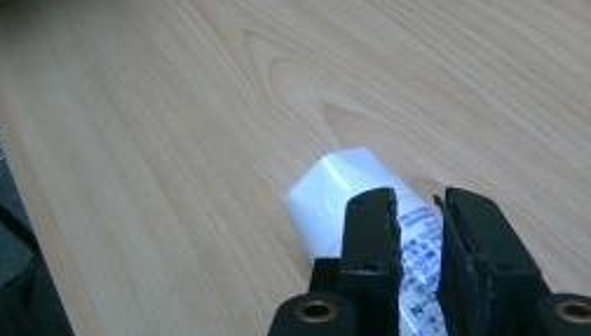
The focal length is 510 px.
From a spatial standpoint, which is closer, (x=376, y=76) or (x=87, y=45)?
(x=376, y=76)

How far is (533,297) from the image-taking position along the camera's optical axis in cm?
6.9

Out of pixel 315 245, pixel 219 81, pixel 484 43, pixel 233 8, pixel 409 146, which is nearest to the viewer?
pixel 315 245

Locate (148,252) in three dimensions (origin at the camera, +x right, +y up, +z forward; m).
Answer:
(-0.056, -0.033, 0.206)

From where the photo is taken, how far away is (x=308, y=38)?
0.830 ft

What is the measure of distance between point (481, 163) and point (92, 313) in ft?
0.51

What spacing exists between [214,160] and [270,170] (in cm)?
2.7

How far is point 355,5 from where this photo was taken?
25.7 centimetres

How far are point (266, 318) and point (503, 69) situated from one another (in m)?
0.14

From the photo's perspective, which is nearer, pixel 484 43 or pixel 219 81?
pixel 484 43

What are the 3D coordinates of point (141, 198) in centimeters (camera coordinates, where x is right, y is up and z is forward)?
(-6.3, -1.3, 22.4)

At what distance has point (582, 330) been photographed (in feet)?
0.20

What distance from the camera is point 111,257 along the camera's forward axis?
210 millimetres

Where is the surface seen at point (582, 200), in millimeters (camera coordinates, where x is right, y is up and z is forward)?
(99, -11, 163)

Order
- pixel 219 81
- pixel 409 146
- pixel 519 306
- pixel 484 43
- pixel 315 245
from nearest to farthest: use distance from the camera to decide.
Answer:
pixel 519 306 → pixel 315 245 → pixel 409 146 → pixel 484 43 → pixel 219 81

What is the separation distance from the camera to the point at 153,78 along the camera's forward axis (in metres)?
0.27

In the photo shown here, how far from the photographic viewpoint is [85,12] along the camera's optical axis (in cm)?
32.1

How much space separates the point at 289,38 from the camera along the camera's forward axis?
25.7cm

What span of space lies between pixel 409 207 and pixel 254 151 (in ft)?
0.33

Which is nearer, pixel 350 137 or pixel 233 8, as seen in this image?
pixel 350 137

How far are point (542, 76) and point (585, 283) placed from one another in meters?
0.09

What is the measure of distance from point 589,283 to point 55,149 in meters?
0.24

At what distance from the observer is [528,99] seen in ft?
0.64
